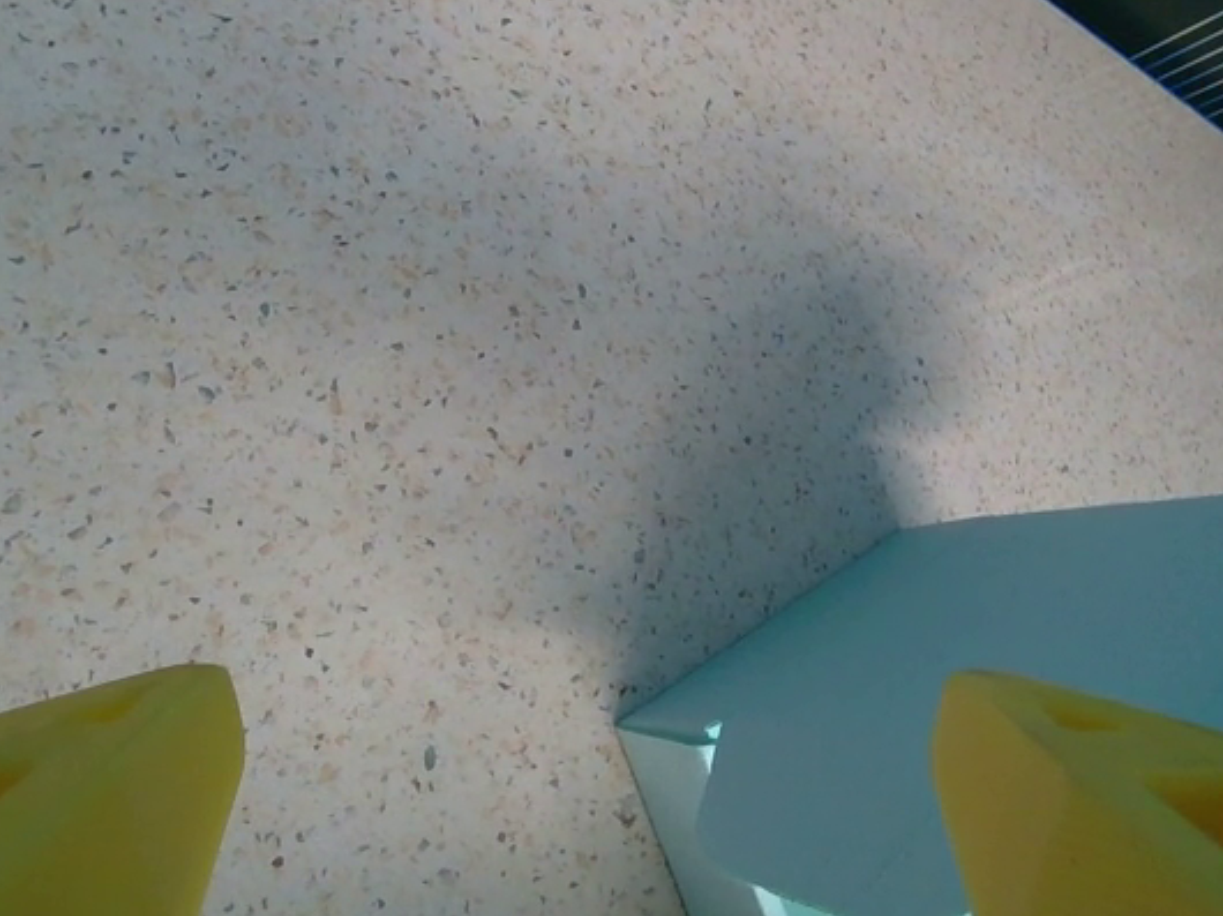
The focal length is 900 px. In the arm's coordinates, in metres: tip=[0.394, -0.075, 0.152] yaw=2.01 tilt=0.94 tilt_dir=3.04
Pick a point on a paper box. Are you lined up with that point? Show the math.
Paper box: at (1058, 640)
Where the gripper would land if it went straight down: (235, 681)
Offset right in the picture ≈ 0.159 m
Offset up in the picture ≈ 0.010 m
Picture right, in the arm's axes = (cos(yaw), sin(yaw)) = (cos(2.01), sin(2.01)) = (-0.425, 0.905)
Picture up, in the arm's axes = (-sin(yaw), cos(yaw)) = (-0.905, -0.425)
Move = offset right × picture right + offset up × picture up = 0.159 × (-0.425, 0.905) + 0.010 × (-0.905, -0.425) = (-0.077, 0.140) m
Goal = tip + move = (0.394, -0.075) + (-0.077, 0.140) = (0.317, 0.065) m
Length of the move = √((-0.077)² + 0.140²) = 0.160 m
Lined up (within 0.02 m)? 0.160 ≥ 0.02, so no
